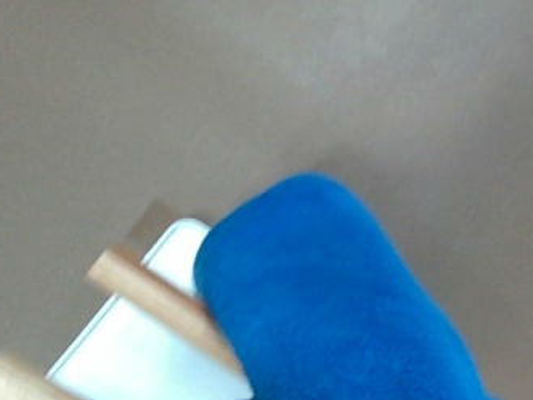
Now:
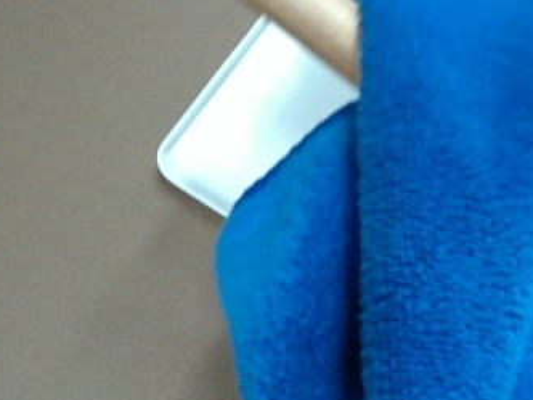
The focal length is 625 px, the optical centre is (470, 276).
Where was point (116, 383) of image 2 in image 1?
out of view
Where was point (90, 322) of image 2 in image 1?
out of view
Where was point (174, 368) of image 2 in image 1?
out of view
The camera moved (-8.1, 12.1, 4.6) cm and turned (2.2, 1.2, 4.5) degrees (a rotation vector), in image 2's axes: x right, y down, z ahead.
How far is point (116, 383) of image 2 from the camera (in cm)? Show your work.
In image 1: out of view, so can't triangulate
Depth by eye ≈ 23.2 cm
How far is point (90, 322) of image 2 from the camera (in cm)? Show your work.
In image 1: out of view, so can't triangulate
Depth by eye ≈ 23.0 cm
